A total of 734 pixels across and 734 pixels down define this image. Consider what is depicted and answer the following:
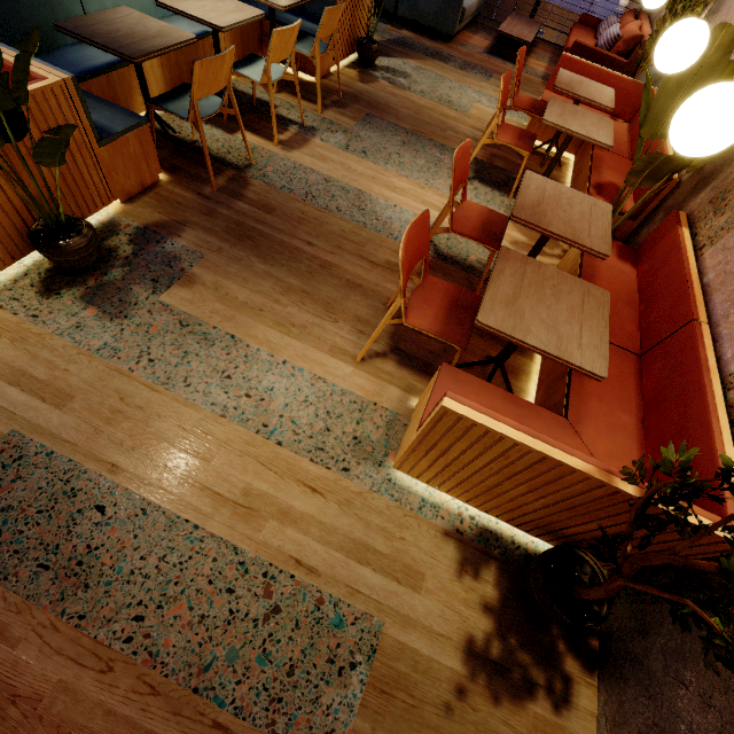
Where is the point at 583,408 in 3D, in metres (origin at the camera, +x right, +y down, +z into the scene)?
(1.15, 0.22, 1.95)

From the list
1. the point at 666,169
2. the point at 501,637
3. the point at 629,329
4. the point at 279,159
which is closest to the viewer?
the point at 501,637

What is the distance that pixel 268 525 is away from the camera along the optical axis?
1.77 metres

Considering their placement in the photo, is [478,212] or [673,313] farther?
[478,212]

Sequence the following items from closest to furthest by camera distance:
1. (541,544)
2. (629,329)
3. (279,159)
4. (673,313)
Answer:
(541,544) < (673,313) < (629,329) < (279,159)

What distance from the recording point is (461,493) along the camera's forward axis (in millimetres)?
1909

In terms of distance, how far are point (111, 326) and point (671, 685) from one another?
10.3 feet

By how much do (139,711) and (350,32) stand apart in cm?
661

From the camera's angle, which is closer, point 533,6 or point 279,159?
point 279,159

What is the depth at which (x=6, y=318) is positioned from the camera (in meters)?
2.08

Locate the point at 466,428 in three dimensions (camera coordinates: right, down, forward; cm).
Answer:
(39, 24, 143)

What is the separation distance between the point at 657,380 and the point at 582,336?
2.15 feet

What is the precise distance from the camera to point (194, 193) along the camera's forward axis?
2.96 m

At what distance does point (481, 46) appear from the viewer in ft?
21.4

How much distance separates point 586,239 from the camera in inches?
88.7

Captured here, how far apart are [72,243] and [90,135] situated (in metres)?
0.77

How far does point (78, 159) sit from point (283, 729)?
323 cm

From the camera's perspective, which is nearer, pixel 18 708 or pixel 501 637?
pixel 18 708

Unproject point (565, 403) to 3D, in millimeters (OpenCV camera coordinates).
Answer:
(1077, 196, 1987)

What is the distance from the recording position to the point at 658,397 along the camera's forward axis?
195cm

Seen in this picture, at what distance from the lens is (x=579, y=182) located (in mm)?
3836

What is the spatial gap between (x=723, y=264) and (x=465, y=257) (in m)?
1.65

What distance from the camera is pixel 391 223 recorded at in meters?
3.25
